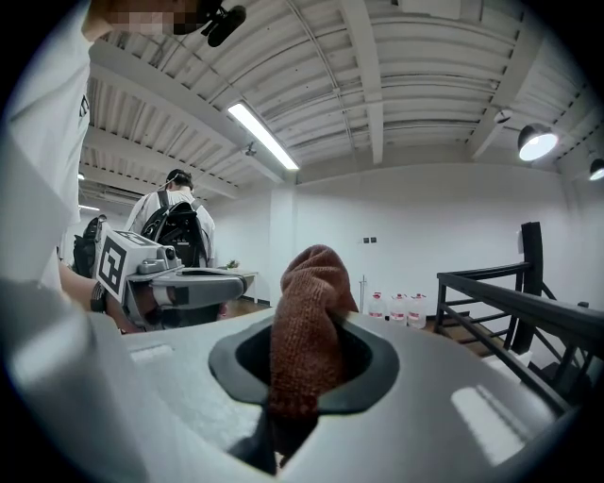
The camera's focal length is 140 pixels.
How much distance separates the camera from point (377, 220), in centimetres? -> approx. 211.4 cm
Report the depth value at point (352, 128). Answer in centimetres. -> approx. 174.3 cm
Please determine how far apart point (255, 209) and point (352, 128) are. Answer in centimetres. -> approx. 255.8 cm
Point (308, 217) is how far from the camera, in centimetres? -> approx. 260.7 cm
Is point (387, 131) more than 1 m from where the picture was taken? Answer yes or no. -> yes
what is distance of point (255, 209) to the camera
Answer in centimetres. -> approx. 320.6 cm
